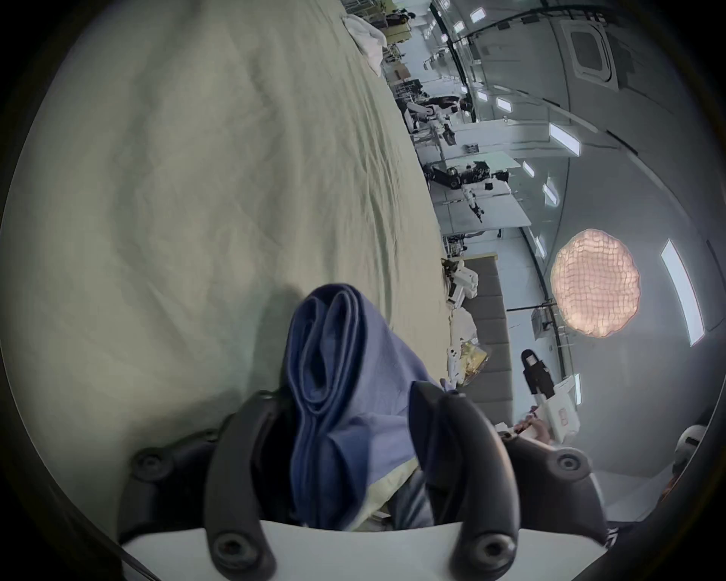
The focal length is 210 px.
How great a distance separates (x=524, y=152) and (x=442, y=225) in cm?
430.0

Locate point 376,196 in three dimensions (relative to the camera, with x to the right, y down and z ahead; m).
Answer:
(0.015, -0.115, 0.245)

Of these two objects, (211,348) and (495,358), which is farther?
(495,358)

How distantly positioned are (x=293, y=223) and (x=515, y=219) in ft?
11.308

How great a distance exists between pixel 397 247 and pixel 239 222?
245mm

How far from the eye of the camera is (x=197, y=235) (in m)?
0.064

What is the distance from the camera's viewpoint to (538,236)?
6229 mm

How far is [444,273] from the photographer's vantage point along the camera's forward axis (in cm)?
107.5

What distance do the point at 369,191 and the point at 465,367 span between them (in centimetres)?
110.2

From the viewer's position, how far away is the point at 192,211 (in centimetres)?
6.1

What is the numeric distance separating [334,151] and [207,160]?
0.127 meters

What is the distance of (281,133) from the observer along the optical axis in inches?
4.11

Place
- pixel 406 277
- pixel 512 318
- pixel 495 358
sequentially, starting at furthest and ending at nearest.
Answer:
pixel 512 318 > pixel 495 358 > pixel 406 277

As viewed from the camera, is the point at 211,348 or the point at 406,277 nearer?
the point at 211,348

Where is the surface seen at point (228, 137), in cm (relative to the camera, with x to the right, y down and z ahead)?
(-6.5, -7.4, 7.3)

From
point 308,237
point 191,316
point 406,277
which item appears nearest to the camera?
point 191,316

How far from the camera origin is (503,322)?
1092 millimetres

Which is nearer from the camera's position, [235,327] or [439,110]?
[235,327]

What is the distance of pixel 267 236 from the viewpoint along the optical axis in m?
0.097

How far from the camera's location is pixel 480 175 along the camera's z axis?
2.237 meters

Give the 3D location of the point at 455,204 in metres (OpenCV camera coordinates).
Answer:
(1.589, -1.487, 3.294)

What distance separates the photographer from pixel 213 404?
0.063 m
